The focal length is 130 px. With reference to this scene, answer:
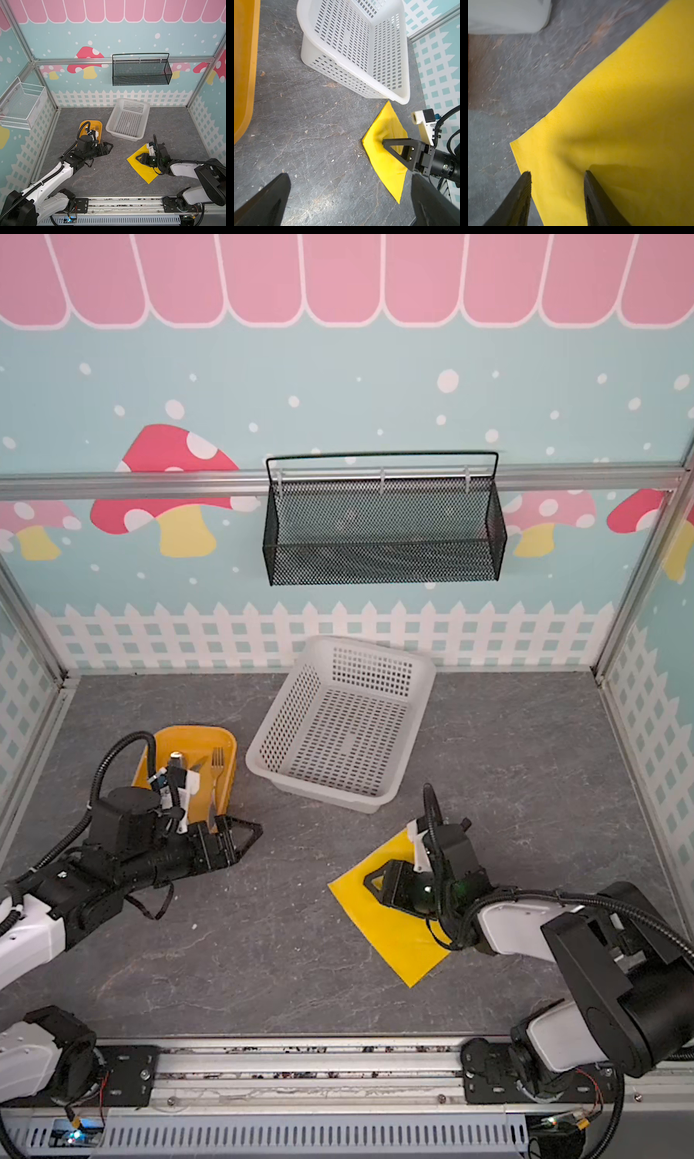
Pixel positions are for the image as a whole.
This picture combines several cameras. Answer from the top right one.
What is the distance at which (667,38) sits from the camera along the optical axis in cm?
7.4

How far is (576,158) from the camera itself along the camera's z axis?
0.102 m

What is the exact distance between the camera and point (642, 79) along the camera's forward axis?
8.0cm

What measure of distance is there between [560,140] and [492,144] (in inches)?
5.93

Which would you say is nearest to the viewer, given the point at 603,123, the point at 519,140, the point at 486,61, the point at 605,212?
the point at 605,212

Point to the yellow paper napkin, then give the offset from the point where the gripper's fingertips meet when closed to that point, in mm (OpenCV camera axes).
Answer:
(654, 98), offset (58, -55, -16)

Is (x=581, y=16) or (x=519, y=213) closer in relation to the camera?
(x=519, y=213)

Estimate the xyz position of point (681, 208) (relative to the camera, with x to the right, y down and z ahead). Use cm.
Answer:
(4.8, 4.4, 7.5)

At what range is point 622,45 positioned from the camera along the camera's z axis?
87mm

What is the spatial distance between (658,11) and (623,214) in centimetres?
11.3

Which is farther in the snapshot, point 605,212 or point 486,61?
point 486,61

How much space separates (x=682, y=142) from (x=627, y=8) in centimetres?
7.9

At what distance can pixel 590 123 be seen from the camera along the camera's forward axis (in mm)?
96

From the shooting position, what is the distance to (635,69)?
0.267ft

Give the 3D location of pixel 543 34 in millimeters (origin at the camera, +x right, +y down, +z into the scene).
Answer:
(-39, -75, 122)

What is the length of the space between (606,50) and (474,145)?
292mm

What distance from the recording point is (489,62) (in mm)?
187

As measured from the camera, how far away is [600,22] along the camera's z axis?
93 mm
